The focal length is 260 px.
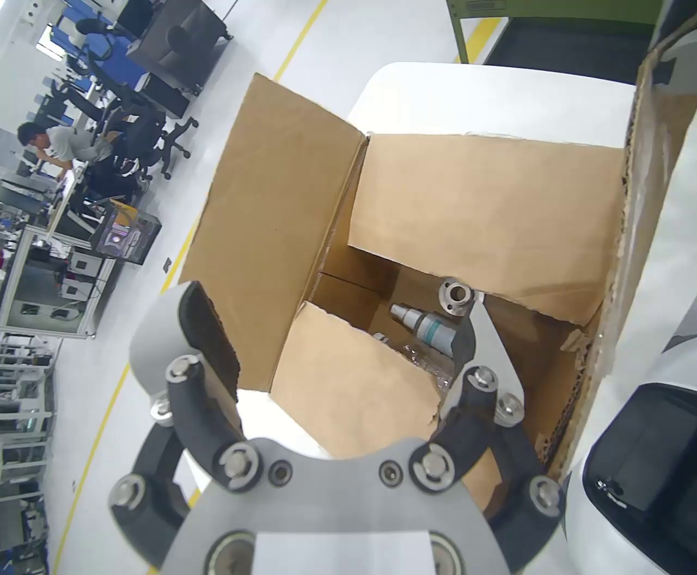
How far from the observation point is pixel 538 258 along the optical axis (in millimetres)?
196

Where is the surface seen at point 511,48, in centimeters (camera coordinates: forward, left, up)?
(88.3, -64.2, 89.9)

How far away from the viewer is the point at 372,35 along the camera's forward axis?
1461mm

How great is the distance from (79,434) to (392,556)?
388.2cm

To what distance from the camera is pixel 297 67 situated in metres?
1.796

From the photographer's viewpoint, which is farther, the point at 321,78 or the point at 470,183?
the point at 321,78

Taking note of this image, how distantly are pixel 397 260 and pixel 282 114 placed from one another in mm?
186

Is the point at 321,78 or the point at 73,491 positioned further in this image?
the point at 73,491

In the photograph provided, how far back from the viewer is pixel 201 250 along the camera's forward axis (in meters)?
0.253

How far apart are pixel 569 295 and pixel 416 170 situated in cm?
16.9

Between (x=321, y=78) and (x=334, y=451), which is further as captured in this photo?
(x=321, y=78)

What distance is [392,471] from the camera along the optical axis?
6.1 cm

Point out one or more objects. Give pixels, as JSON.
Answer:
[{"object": "spray bottle", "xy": [430, 330]}]

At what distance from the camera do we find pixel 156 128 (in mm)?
2311

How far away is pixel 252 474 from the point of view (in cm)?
5.7

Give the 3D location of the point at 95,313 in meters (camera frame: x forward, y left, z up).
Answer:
(2.818, 2.777, -0.273)

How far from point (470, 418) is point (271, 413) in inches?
19.32

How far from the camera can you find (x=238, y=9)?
2726mm
